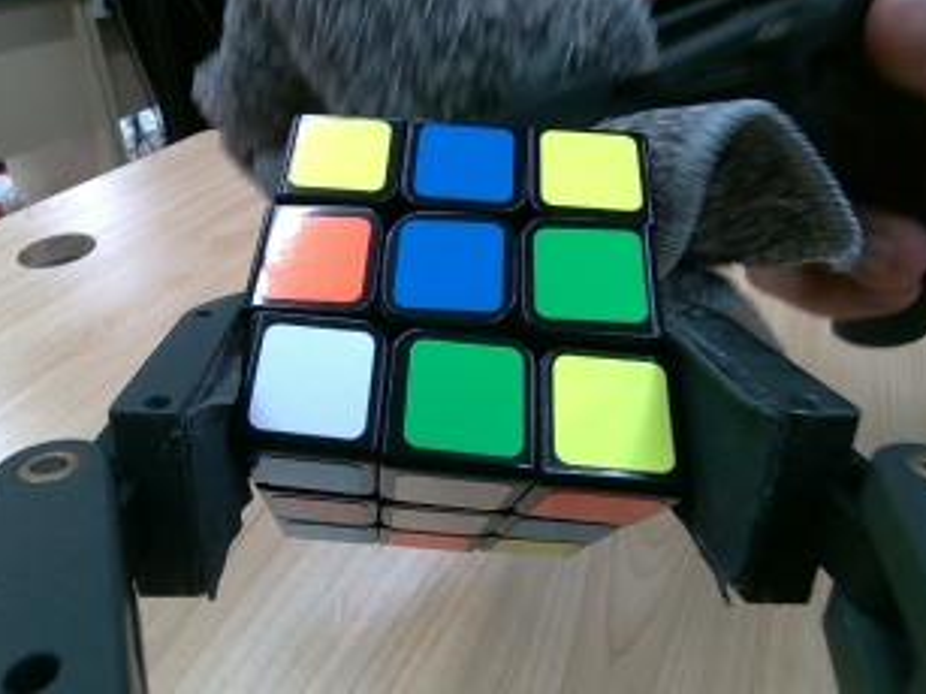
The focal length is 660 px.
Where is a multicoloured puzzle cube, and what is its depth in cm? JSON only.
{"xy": [456, 420], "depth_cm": 8.1}
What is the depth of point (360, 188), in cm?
10.0
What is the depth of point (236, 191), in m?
0.502
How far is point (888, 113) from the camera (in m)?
0.140
